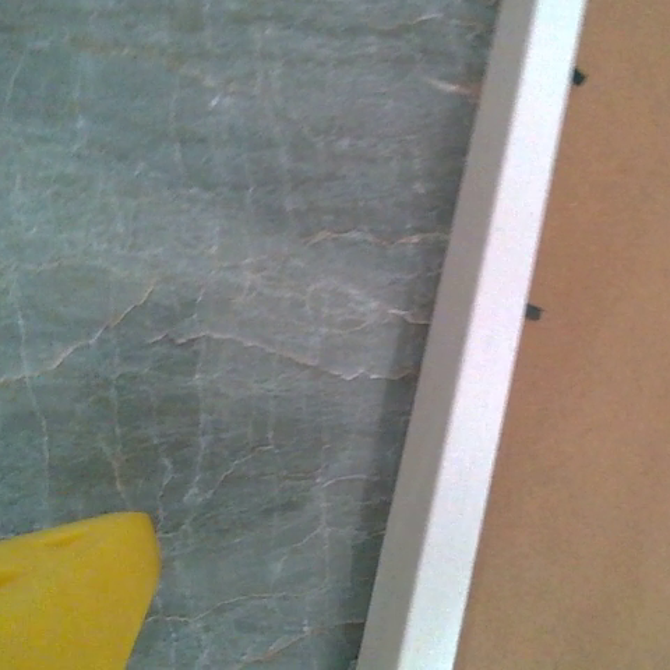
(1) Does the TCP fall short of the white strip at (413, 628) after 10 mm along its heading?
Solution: yes
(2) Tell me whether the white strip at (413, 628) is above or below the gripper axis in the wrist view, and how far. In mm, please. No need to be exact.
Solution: Approximately 66 mm down.
